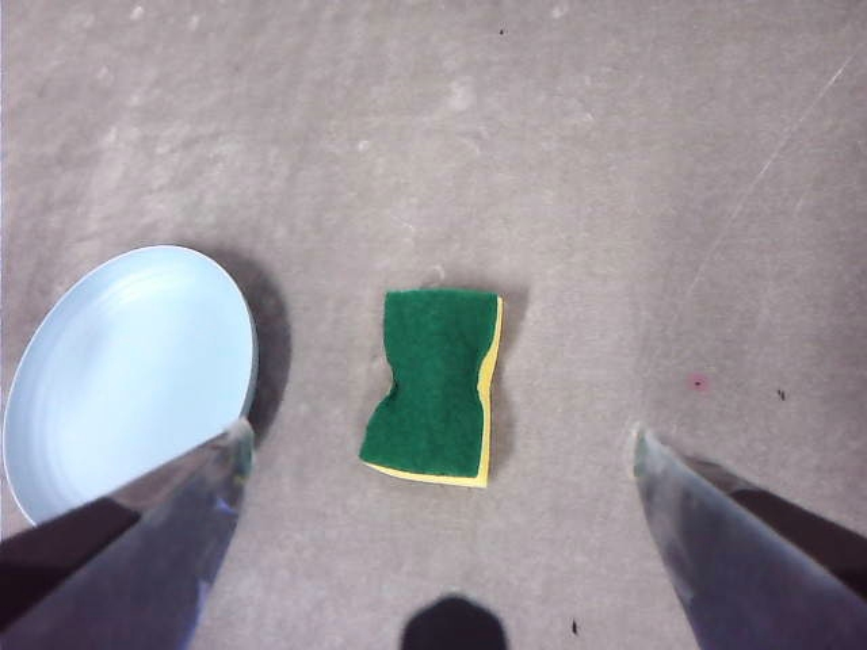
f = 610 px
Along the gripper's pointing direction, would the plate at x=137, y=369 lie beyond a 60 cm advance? No.
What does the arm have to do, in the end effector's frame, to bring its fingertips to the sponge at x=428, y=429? 0.8 cm to the left / 9.3 cm down / 15.8 cm forward.
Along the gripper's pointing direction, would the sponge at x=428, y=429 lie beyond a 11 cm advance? Yes.
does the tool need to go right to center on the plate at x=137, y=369 No.
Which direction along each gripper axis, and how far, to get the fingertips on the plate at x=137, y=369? 21.2 cm to the left / 11.1 cm down / 27.1 cm forward.
